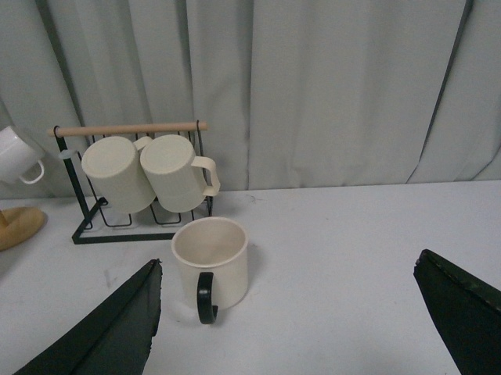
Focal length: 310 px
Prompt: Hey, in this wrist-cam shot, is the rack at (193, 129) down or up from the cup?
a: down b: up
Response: b

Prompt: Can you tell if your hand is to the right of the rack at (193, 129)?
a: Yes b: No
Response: a

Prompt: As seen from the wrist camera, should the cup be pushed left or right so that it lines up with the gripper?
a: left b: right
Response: b

